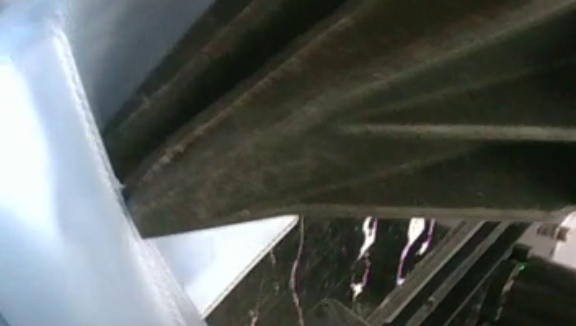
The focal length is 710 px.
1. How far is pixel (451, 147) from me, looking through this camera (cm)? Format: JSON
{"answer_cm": 12.8}
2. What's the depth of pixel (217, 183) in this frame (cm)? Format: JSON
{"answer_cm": 10.9}
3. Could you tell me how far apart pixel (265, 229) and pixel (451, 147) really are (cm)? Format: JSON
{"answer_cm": 7.2}
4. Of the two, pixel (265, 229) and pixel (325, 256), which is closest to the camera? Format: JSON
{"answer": "pixel (265, 229)"}
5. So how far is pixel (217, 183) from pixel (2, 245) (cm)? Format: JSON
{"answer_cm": 3.4}
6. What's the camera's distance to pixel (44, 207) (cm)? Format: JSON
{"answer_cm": 10.1}
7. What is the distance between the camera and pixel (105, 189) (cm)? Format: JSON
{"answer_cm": 10.8}
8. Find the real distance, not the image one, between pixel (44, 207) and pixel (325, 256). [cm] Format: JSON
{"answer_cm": 15.1}
